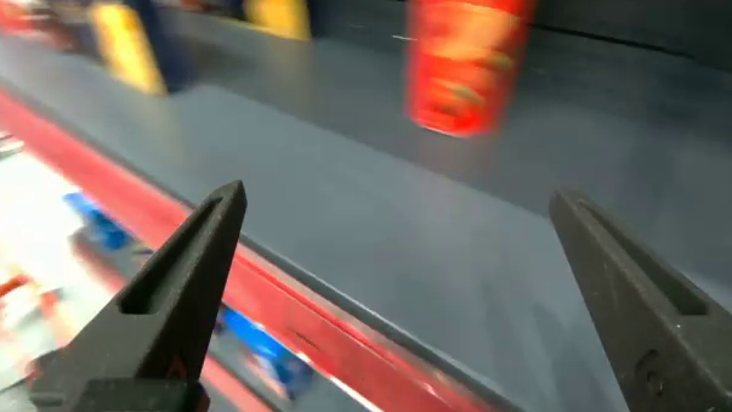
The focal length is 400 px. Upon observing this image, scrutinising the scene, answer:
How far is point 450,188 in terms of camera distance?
30.9cm

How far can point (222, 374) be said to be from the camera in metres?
0.628

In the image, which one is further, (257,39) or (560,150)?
(257,39)

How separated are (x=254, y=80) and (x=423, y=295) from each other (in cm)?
31.1

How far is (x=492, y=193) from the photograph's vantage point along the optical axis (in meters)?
0.304

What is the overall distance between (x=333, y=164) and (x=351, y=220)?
0.211ft

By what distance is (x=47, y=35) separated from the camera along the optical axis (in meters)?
0.492

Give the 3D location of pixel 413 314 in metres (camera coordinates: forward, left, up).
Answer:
(0.234, -0.028, -0.063)

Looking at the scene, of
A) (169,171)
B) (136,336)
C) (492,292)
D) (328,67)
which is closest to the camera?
(136,336)

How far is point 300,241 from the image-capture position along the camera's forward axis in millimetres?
276

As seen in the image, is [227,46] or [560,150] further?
[227,46]

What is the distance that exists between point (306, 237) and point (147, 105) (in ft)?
0.834

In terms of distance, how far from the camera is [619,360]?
90 mm

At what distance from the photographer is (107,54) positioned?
44.0 cm

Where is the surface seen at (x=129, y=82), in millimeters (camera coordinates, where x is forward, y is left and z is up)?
(443, 258, 136)

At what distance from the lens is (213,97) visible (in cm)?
41.3

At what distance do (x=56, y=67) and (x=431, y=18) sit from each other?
0.446 meters
